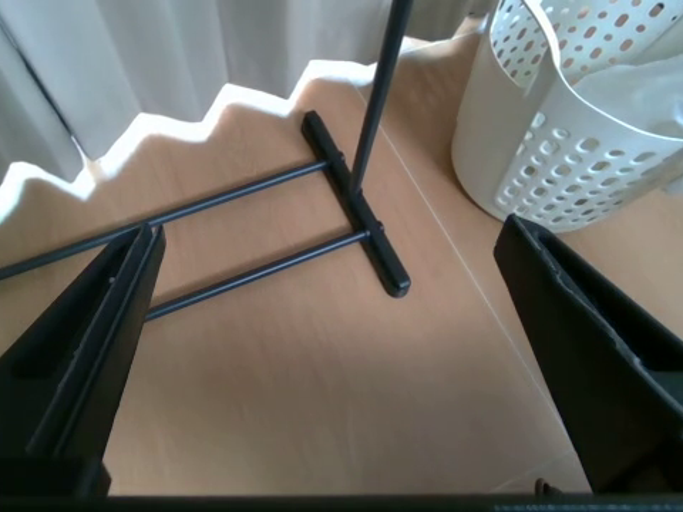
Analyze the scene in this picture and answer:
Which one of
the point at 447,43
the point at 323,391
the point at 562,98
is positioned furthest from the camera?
the point at 447,43

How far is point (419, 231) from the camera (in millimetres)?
874

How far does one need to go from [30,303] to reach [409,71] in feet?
2.921

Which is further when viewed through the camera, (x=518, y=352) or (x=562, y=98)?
(x=518, y=352)

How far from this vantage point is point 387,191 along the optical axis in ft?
2.968

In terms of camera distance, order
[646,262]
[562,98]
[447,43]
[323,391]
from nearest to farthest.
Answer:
[562,98]
[323,391]
[646,262]
[447,43]

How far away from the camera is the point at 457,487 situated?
0.689 m

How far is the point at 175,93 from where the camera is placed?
31.55 inches

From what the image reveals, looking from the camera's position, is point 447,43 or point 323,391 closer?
point 323,391

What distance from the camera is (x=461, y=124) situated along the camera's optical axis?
0.842 m

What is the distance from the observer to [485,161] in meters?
0.798

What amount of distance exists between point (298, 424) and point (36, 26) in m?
0.669

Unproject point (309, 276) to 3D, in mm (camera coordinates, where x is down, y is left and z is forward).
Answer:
(35, 58, 809)

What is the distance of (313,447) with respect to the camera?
2.265 feet

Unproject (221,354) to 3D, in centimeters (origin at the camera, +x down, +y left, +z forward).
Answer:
(15.9, 19.5, 73.2)

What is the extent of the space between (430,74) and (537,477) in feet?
2.663

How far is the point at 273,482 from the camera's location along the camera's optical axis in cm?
66.1

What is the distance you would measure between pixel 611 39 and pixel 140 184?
2.959 ft

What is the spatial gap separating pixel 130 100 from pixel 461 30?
74.4cm

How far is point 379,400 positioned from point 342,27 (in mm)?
704

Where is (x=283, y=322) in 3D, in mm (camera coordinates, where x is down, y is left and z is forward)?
(109, 98, 768)

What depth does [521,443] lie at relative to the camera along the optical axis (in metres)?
0.732

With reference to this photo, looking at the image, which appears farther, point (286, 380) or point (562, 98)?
point (286, 380)
